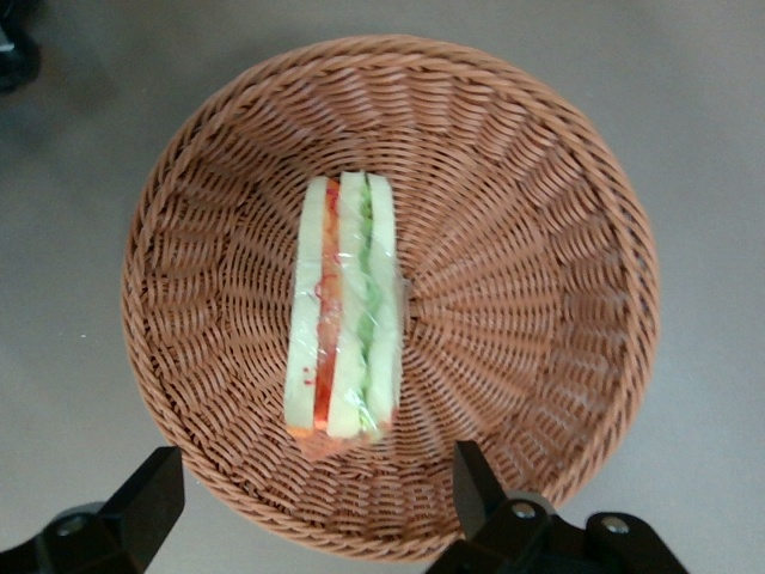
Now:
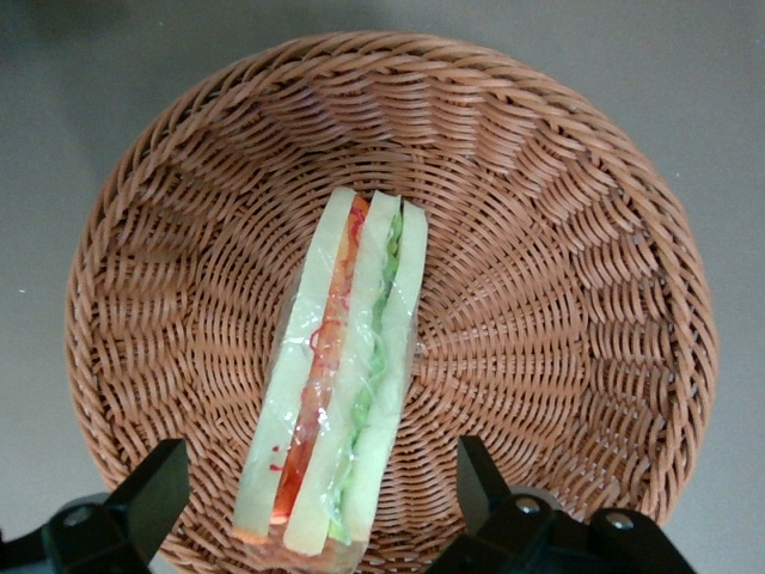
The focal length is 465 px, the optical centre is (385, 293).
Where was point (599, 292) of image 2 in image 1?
[547, 206]
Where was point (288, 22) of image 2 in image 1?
[241, 60]
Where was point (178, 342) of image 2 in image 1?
[217, 342]
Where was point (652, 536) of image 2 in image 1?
on the gripper
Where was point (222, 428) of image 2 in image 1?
[271, 406]
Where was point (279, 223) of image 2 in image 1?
[273, 221]
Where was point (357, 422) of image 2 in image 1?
[364, 339]
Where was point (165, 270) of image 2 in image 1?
[193, 283]
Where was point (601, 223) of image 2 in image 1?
[528, 146]
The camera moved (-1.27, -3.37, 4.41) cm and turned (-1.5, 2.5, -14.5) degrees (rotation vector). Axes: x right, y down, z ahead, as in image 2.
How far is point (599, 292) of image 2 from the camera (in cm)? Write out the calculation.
Match in image 1: (547, 206)
Lens distortion: small
Without the rotation = (547, 206) rotated by (1.5, -2.5, 14.5) degrees = (543, 235)
Parallax in y = 235 - 292 = -57 px
Pixels from centre = 235 - 293 = -58 px
Depth = (focal length * move down - pixels from centre * move ahead) / parallax = (465 * (-3.37) - (-58) * 4.41) / (-57) = (-1567.05 - (-255.78)) / (-57) = -1311.27 / (-57) = 23.0 cm
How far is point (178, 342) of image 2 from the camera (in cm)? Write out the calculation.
Match in image 1: (217, 342)
Lens distortion: small
Without the rotation = (217, 342) rotated by (1.5, -2.5, 14.5) degrees = (189, 284)
Parallax in y = 284 - 342 = -58 px
Pixels from centre = 284 - 293 = -9 px
Depth = (focal length * move down - pixels from centre * move ahead) / parallax = (465 * (-3.37) - (-9) * 4.41) / (-58) = (-1567.05 - (-39.69)) / (-58) = -1527.36 / (-58) = 26.3 cm
